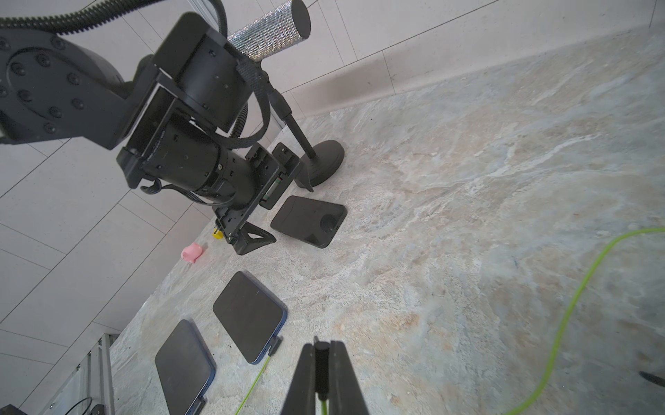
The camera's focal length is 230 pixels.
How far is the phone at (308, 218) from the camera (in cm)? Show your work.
True size ~ 7.2 cm
Opposite edges: (300, 240), (316, 200)
Apparent size = sqrt((316 - 300)**2 + (240 - 200)**2) = 43 px
Distance from the camera = focal length * true size / apparent size = 230 * 7.2 / 43 = 38.5 cm
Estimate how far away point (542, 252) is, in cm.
19.6
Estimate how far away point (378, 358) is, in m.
0.217
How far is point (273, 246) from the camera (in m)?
0.408
